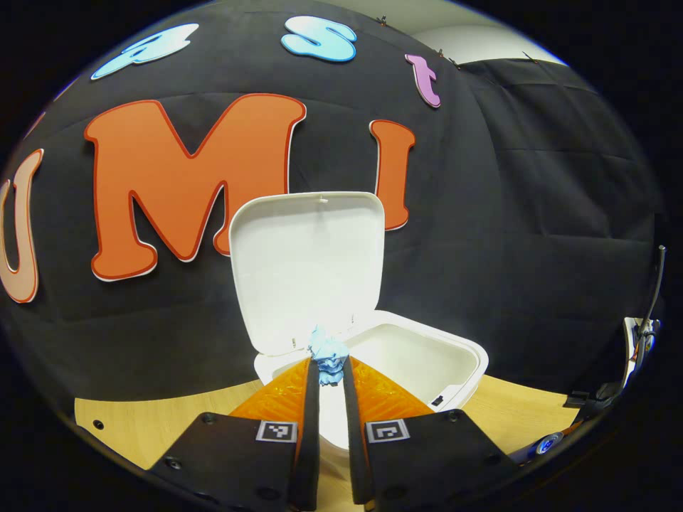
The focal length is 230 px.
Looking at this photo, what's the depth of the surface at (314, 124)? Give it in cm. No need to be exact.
About 35 centimetres

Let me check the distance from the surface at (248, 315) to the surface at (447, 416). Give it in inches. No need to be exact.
About 8 inches

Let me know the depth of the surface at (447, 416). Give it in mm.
About 59 millimetres

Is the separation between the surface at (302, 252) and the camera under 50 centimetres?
Yes

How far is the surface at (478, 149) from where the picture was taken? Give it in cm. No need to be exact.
About 61 centimetres

